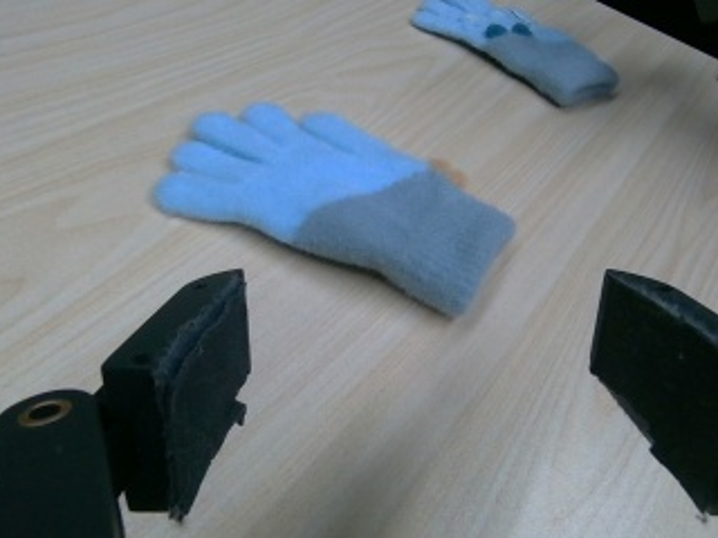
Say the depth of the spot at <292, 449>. 0.134 meters
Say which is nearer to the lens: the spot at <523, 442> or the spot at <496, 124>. the spot at <523, 442>
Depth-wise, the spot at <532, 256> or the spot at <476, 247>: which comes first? the spot at <476, 247>
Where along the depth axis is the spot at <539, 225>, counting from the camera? 0.209 meters
